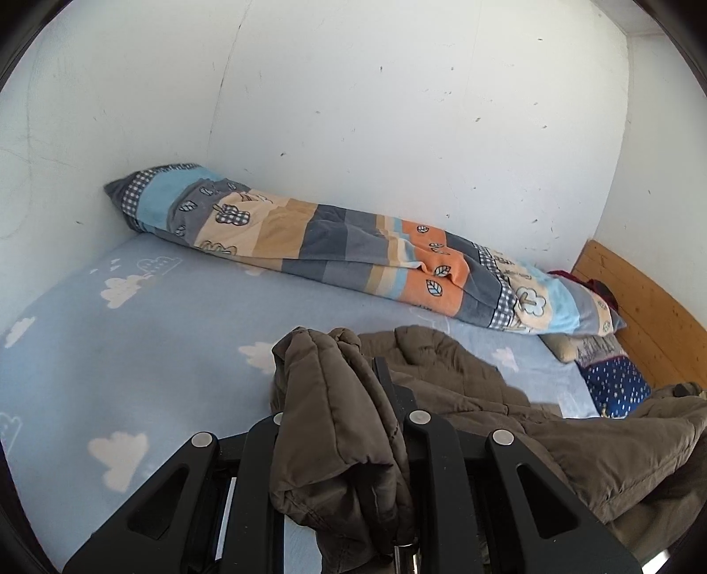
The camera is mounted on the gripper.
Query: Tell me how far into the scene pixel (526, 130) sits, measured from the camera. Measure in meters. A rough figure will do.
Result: Roughly 0.83 meters
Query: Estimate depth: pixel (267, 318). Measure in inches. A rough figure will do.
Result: Roughly 21 inches
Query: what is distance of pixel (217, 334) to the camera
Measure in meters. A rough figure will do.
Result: Roughly 0.45 meters
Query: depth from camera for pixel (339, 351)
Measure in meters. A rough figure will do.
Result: Roughly 0.10 meters
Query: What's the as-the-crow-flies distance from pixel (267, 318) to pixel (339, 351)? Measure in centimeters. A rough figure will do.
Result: Roughly 47 centimeters
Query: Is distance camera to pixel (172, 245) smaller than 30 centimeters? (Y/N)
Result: N
